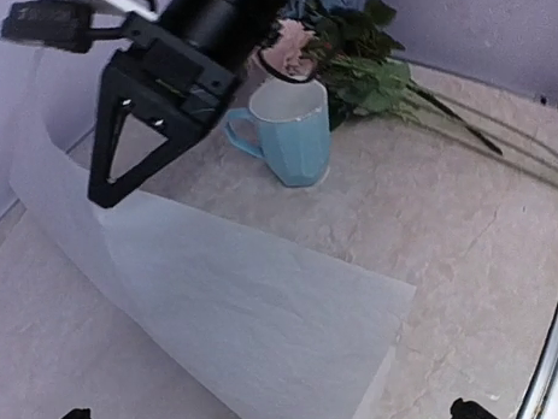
- In the actual world, the spot at pixel (359, 46) is how far from the blue mug at (289, 133)?
- ~24.6 centimetres
- Estimate the distance between the camera and the blue mug at (289, 133).
- ~42.6 centimetres
- Depth check: which is nearer the camera, the spot at pixel (19, 234) or the spot at pixel (244, 23)?
- the spot at pixel (244, 23)
- How much larger is the depth of the spot at pixel (539, 89) than that of the spot at pixel (33, 406)?
- ~23.7 centimetres
- Distance, the spot at pixel (69, 94) to the spot at pixel (19, 234)?
- ~24.9 centimetres
- Compare the depth of the spot at pixel (69, 94) and the spot at pixel (34, 252); which is closer to the camera?
- the spot at pixel (34, 252)
